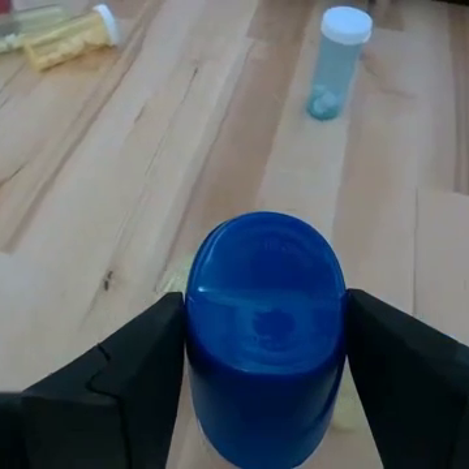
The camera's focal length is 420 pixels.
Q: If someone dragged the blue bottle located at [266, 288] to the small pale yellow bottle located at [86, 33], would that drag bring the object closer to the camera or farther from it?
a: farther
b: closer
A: a
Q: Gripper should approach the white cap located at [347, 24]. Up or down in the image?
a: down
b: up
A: b
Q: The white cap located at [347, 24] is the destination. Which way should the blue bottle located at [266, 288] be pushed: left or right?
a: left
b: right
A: b
